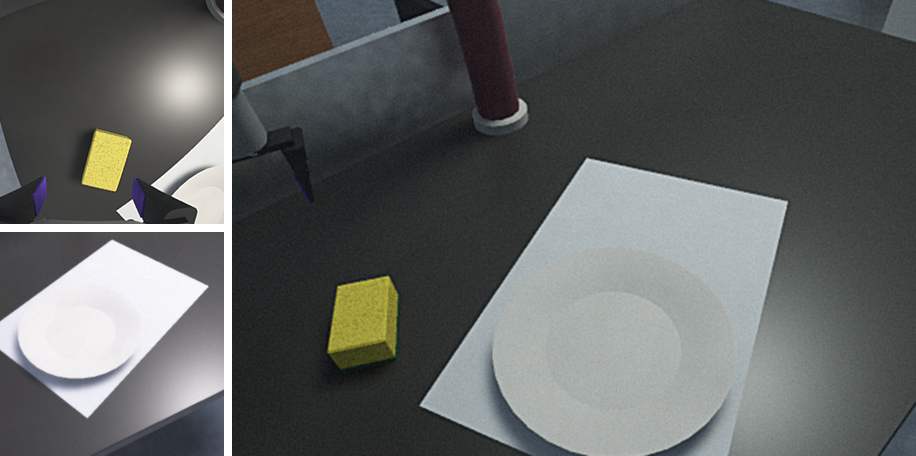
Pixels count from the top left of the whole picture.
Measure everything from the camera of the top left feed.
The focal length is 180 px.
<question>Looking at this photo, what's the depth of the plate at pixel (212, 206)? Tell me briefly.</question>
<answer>The plate at pixel (212, 206) has a depth from the camera of 33.5 centimeters.</answer>
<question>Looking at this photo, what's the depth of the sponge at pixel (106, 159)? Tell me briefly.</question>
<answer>The sponge at pixel (106, 159) has a depth from the camera of 26.9 centimeters.</answer>
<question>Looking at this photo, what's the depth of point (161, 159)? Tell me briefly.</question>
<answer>Point (161, 159) has a depth from the camera of 32.1 centimeters.</answer>
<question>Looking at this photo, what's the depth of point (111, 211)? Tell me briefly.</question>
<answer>Point (111, 211) has a depth from the camera of 31.3 centimeters.</answer>
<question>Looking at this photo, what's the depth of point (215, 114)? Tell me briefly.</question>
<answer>Point (215, 114) has a depth from the camera of 33.2 centimeters.</answer>
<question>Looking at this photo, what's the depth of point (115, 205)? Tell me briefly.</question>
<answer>Point (115, 205) has a depth from the camera of 31.4 centimeters.</answer>
